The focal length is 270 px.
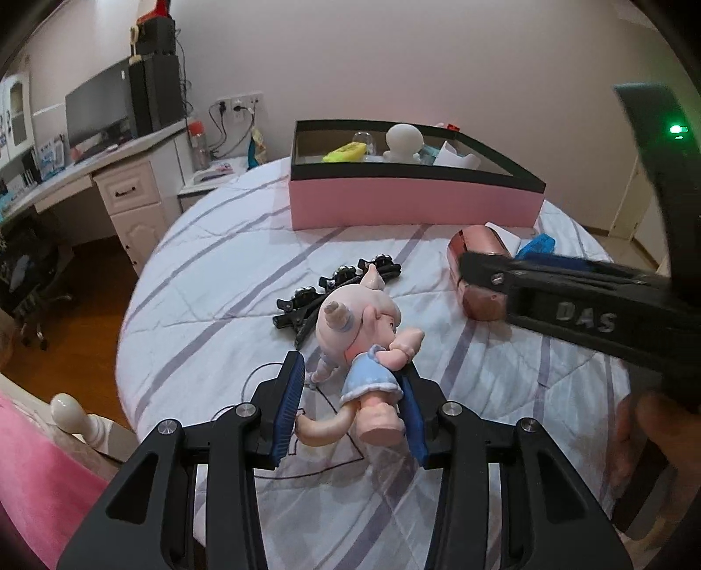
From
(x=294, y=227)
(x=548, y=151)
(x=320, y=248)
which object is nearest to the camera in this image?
(x=320, y=248)

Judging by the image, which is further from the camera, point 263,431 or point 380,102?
point 380,102

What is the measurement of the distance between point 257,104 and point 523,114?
5.281 ft

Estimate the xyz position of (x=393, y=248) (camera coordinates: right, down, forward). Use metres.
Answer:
(0.039, -0.032, 0.212)

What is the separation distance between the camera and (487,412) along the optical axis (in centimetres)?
11.3

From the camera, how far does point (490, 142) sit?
133.3 centimetres

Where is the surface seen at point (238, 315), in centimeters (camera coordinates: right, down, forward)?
(-6.4, 1.6, 15.4)

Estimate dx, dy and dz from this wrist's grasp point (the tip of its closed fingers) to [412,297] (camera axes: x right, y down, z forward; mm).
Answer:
(44, -29, 42)

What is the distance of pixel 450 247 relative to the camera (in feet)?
0.58

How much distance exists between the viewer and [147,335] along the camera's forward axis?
138 mm

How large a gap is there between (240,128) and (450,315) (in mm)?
1405

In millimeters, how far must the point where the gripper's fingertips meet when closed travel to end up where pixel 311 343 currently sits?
22

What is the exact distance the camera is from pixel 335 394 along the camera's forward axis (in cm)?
12.2

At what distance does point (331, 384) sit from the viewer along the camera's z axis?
0.13 metres

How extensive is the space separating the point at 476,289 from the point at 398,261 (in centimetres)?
7.0

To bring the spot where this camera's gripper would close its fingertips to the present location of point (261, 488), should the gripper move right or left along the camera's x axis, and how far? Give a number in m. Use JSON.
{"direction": "left", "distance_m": 0.034}

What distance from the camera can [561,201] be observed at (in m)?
1.66

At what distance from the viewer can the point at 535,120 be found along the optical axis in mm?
1201

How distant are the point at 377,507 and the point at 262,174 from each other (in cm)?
36.8

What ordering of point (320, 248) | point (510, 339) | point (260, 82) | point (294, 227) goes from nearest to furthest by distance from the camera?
point (510, 339) < point (320, 248) < point (294, 227) < point (260, 82)

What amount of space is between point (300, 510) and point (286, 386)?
56 millimetres

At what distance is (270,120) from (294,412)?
1.43m

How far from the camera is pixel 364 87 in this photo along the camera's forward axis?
108.4cm

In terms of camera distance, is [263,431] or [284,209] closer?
[263,431]

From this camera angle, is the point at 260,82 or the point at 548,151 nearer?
the point at 260,82

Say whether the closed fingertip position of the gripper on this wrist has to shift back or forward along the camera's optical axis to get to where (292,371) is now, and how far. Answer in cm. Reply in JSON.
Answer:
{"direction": "back", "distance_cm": 3.3}

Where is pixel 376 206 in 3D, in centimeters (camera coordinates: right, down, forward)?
(2.8, -7.2, 22.7)
